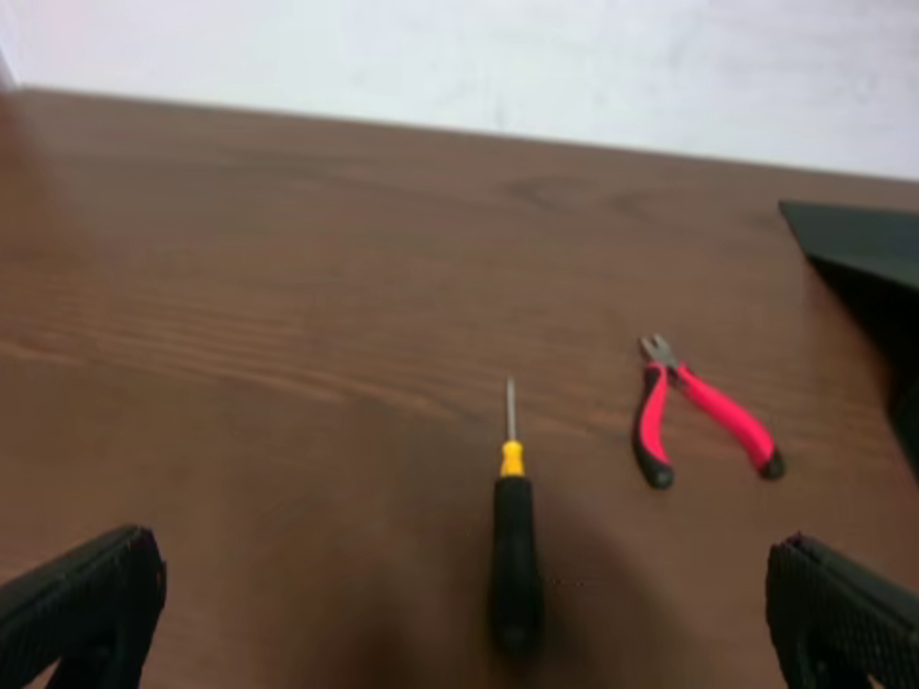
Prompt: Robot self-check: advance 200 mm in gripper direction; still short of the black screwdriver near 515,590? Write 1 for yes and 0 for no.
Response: 0

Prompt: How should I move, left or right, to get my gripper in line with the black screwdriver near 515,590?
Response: right

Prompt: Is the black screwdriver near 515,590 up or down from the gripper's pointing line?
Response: down

